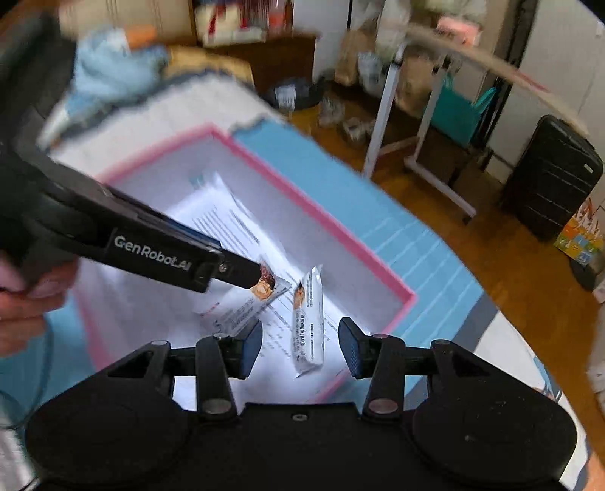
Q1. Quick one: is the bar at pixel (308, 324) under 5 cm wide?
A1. yes

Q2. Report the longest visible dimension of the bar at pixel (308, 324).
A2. That's around 9.8 cm.

